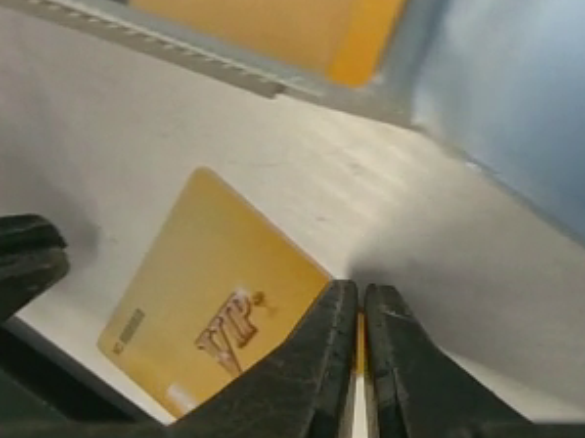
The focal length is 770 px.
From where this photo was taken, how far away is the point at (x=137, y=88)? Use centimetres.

I'd estimate 15 centimetres.

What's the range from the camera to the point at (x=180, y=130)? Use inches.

It's roughly 6 inches from the lens.

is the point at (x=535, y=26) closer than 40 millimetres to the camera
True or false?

false

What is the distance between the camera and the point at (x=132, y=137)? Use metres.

Depth: 0.16 metres.

